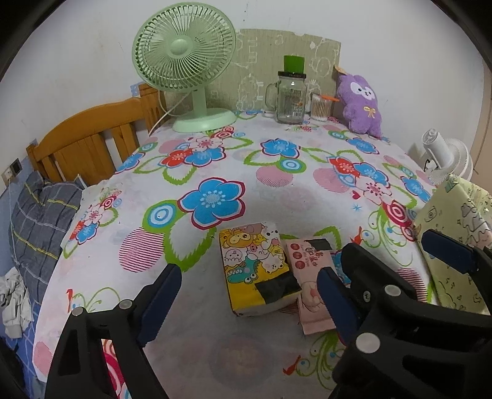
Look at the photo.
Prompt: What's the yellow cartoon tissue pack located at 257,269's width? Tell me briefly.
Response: 4.8 centimetres, roughly.

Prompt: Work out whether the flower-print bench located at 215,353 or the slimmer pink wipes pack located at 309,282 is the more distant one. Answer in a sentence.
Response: It's the slimmer pink wipes pack.

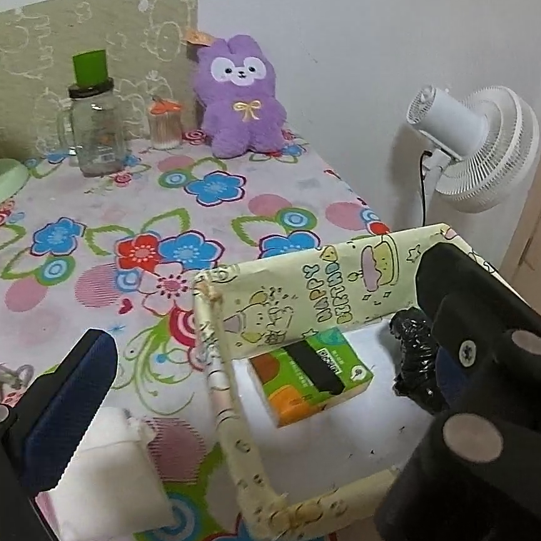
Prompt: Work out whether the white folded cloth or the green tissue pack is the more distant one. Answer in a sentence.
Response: It's the green tissue pack.

